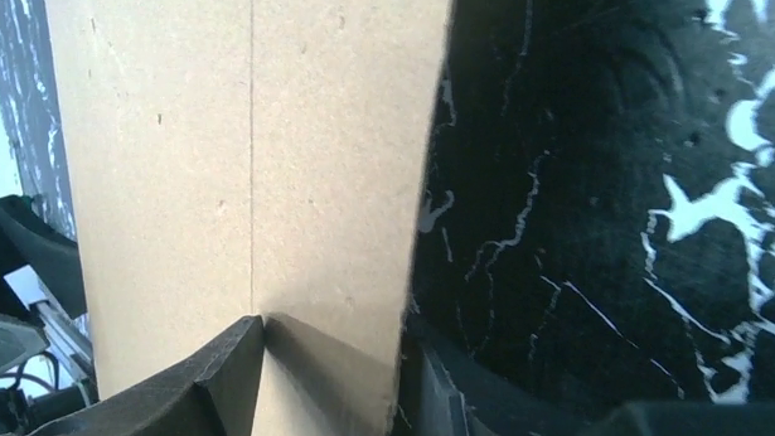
- If the end effector travels 1 inch straight along where it's pointed, does it stop short of the brown corrugated cardboard box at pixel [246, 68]?
- yes
- Lateral offset, tool tip to the brown corrugated cardboard box? Use a full sentence.
- Laterally, the brown corrugated cardboard box lies away from the gripper tips by 0.8 inches to the left.
